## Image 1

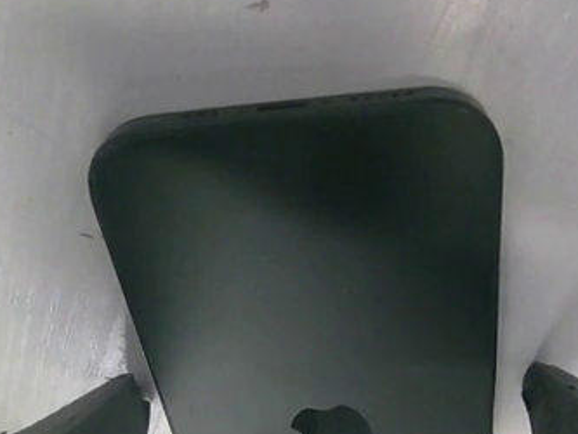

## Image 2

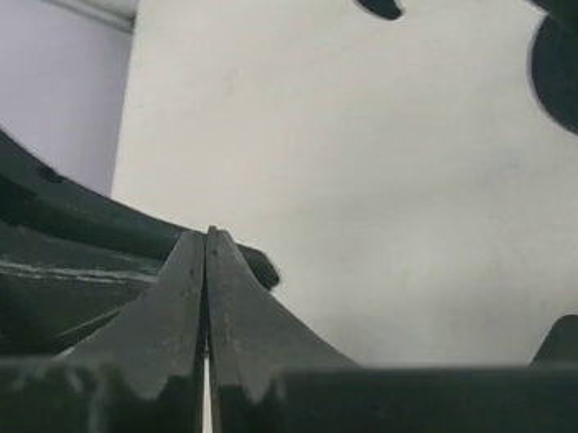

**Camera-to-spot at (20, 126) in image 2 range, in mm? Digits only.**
903

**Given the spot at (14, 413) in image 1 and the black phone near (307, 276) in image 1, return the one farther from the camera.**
spot at (14, 413) in image 1

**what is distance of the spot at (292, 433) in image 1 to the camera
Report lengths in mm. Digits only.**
145

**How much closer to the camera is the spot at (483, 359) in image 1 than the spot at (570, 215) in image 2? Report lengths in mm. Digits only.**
277

